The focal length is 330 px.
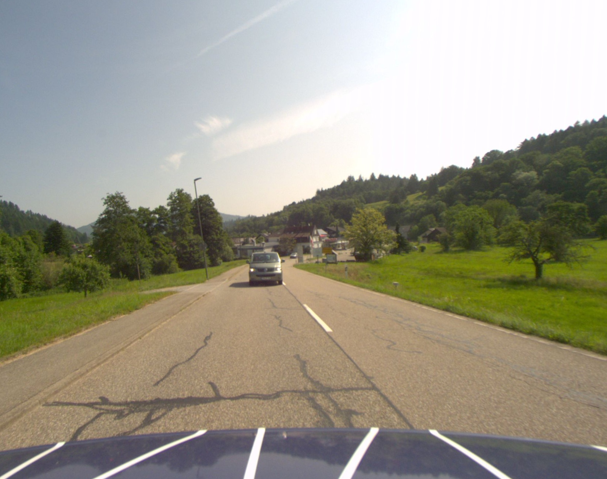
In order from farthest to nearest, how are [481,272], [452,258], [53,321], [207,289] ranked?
[452,258]
[481,272]
[207,289]
[53,321]

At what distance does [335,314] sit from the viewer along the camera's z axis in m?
9.88

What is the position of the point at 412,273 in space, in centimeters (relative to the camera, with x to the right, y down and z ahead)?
(1502, 499, 4960)

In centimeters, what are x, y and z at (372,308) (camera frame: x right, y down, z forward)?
(221, 234, 1141)

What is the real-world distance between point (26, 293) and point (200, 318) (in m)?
49.9

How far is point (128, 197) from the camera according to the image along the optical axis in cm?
6277

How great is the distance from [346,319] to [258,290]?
821 centimetres

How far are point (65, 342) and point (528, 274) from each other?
4471 cm

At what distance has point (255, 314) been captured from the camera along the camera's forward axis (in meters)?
9.63

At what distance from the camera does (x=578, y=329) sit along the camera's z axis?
19.9m

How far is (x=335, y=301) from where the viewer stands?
42.6ft

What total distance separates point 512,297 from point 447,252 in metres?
55.5

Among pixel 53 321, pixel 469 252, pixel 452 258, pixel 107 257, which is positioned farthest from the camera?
pixel 469 252

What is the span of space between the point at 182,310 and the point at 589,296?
32935 millimetres

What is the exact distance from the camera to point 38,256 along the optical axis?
46.5 metres

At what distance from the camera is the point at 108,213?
60.1 meters

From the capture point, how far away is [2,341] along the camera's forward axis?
6087 millimetres

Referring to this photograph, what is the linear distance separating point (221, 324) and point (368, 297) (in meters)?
7.69

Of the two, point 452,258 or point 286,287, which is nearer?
point 286,287

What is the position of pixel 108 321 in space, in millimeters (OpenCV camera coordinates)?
(-5174, 2156, 8126)

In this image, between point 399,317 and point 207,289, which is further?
point 207,289

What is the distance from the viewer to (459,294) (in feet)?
104

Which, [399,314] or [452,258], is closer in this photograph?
[399,314]
